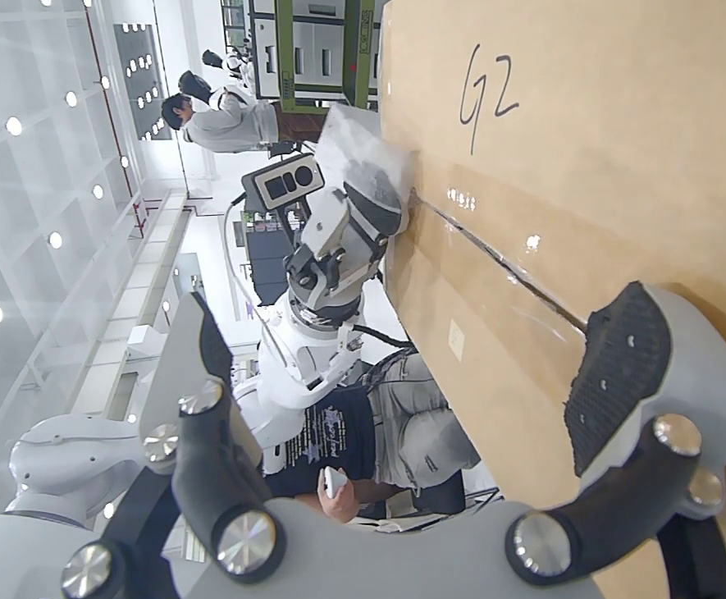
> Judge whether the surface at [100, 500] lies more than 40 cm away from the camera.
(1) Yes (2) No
1
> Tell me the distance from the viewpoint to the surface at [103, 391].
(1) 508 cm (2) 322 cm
1
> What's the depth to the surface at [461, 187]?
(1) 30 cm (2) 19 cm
2
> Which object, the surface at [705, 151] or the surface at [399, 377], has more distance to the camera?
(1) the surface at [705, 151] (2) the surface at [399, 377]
2
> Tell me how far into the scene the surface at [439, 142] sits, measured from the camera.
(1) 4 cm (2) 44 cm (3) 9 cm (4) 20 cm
4
